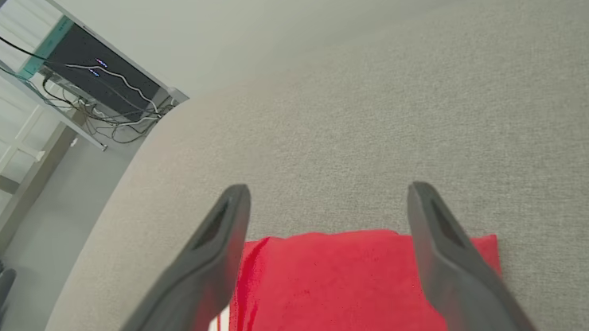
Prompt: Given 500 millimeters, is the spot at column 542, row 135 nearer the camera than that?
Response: yes

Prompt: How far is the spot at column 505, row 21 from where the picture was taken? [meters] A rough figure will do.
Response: Somewhere near 0.32 meters.

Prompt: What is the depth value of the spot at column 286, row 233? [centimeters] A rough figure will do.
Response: Close to 35 centimeters.

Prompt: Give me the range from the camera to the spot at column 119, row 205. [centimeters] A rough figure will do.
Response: Somewhere near 62 centimeters.

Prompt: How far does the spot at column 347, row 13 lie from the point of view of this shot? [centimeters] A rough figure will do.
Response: 72 centimeters or so.

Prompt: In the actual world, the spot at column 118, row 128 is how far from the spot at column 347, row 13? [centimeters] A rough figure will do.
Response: About 139 centimeters apart.

